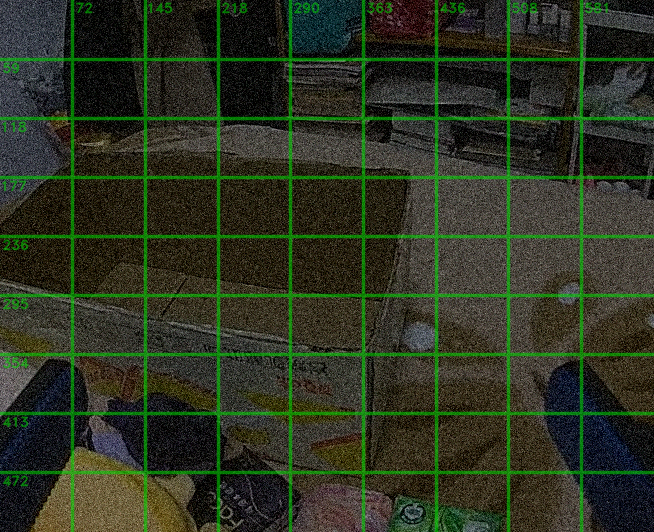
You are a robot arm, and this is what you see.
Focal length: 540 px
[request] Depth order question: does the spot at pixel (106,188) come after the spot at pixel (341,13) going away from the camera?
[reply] no
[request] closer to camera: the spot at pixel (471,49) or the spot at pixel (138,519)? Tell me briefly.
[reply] The spot at pixel (138,519), it seems.
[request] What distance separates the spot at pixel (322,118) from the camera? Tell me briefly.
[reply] Estimated at 127.2 centimetres.
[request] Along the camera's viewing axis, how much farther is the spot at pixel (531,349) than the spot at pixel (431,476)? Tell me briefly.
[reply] Around 6.6 centimetres deeper.
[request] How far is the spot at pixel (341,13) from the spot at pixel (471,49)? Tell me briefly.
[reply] approx 29.5 centimetres
